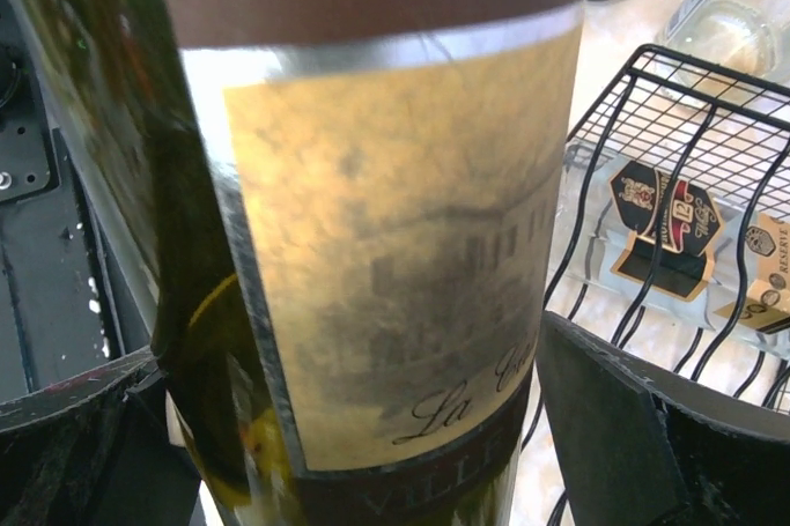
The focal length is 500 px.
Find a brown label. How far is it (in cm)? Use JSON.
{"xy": [779, 306], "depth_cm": 27.3}
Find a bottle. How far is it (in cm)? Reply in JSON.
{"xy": [325, 207], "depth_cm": 5.6}
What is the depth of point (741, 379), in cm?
34.3
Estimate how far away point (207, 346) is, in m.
0.074
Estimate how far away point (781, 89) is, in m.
0.217
